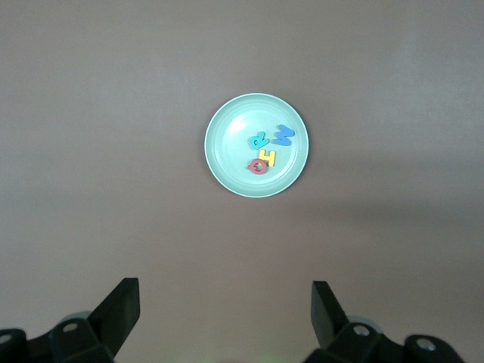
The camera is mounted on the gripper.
- how far is the hand from the blue plate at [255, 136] at the finger tips
Answer in cm.
- 44.0 cm
